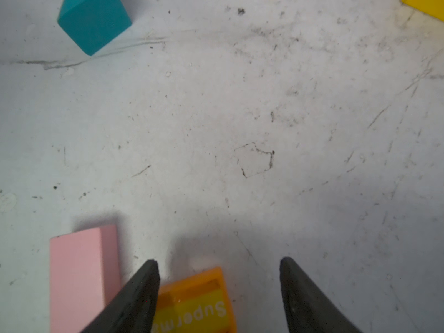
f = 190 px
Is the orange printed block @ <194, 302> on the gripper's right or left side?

left

